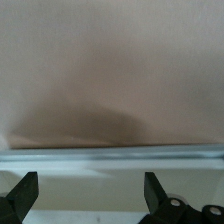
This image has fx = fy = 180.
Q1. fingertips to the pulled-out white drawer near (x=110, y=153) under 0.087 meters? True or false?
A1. true

